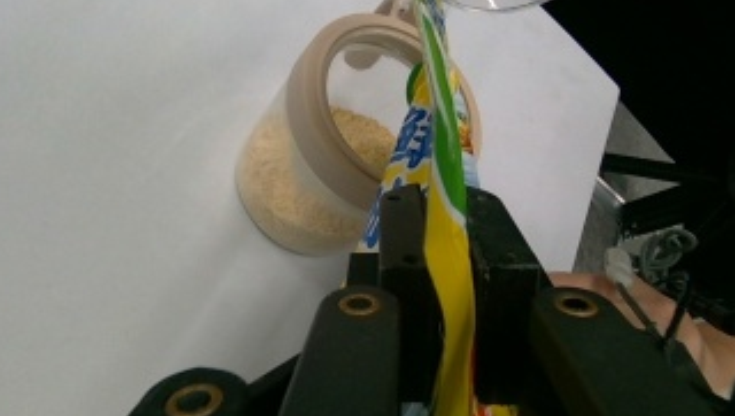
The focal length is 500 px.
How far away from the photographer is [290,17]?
29.5cm

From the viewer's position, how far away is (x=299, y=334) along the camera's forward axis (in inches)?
9.59

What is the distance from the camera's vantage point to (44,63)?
0.225 meters

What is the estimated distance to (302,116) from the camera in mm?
177

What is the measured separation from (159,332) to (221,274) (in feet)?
0.118

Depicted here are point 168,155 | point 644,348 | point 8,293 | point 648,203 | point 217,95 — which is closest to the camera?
point 644,348

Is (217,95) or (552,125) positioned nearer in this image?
(217,95)

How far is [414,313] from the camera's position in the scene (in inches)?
3.17

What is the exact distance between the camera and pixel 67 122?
8.74 inches

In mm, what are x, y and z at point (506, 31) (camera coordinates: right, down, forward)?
(109, -138, 389)

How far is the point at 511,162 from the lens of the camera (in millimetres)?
350

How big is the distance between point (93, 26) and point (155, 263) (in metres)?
0.116

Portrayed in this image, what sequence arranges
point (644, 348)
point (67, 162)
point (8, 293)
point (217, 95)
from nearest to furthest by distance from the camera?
point (644, 348) → point (8, 293) → point (67, 162) → point (217, 95)

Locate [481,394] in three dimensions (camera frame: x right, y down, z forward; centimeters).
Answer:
(1.9, 3.1, 8.2)

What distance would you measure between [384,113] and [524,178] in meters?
0.117

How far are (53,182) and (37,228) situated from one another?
2.0 cm

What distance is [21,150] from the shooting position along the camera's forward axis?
21.0cm

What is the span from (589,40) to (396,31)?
1.299 m

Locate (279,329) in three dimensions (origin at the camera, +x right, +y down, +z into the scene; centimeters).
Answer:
(-4.2, 5.8, 23.9)

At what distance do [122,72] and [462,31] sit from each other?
0.232m

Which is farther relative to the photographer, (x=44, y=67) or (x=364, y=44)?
(x=44, y=67)

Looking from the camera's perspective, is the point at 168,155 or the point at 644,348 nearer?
the point at 644,348

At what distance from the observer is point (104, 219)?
21.8cm
